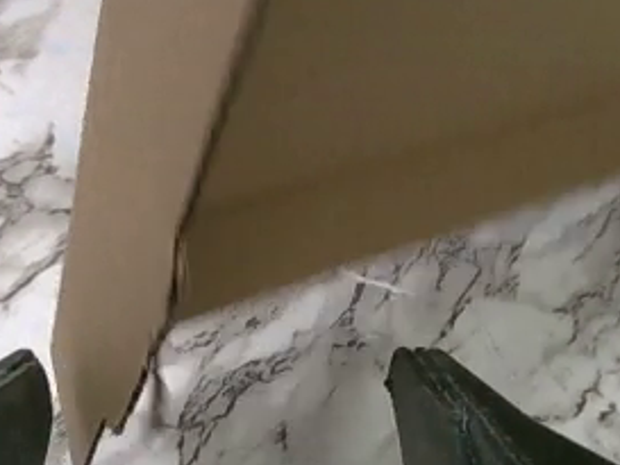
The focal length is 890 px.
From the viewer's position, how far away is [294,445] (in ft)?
0.735

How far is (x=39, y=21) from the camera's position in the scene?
33.4cm

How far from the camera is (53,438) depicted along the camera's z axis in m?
0.223

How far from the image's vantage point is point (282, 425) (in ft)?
0.748

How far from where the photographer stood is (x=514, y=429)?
0.105m

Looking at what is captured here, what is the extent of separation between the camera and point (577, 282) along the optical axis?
0.263 meters

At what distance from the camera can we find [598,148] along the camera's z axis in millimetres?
259

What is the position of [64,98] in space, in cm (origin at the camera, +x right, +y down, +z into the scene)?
(-8.5, -4.6, 30.6)

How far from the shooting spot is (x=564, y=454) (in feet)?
0.320

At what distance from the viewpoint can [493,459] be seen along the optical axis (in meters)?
0.095

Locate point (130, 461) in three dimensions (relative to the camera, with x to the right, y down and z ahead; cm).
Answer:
(-4.5, 5.7, 21.9)
